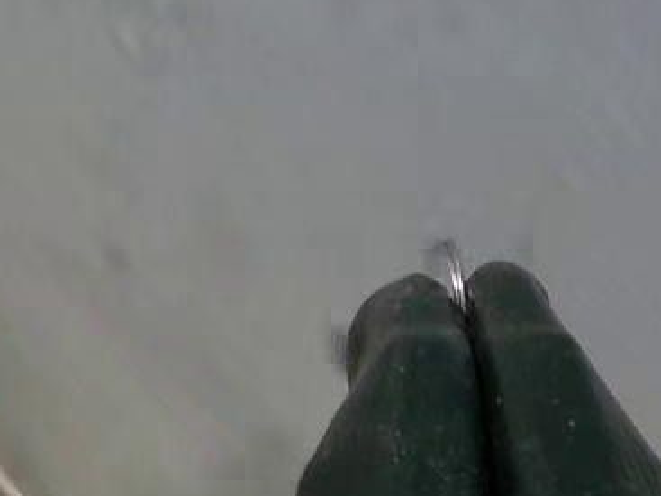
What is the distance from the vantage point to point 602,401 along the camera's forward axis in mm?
65

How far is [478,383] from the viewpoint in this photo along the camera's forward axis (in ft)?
0.239

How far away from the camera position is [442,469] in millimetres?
59

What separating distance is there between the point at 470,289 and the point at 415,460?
40mm

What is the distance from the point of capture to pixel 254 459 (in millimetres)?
351

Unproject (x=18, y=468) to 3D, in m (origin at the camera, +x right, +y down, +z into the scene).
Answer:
(-0.362, 0.258, 0.900)

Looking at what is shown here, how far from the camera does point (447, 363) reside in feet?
0.232

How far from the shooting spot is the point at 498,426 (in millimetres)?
65

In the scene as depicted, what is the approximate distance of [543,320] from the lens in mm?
79

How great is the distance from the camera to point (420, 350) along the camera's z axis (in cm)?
7.1

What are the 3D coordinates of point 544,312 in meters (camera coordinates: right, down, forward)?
(0.025, 0.008, 0.084)

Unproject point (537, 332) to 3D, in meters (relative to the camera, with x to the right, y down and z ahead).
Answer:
(0.021, 0.009, 0.074)

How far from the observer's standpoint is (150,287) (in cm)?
35.8
